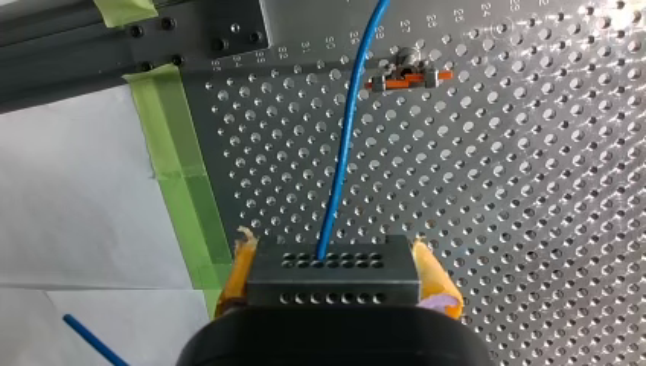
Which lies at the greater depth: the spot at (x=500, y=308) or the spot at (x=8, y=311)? The spot at (x=8, y=311)
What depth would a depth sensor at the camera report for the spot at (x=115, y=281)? 0.487m
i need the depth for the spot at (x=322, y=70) 0.377m
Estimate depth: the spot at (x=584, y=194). 0.375m
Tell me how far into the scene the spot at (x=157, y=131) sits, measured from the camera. 0.419m
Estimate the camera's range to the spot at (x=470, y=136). 0.374m
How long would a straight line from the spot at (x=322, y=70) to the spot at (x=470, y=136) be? 0.132m
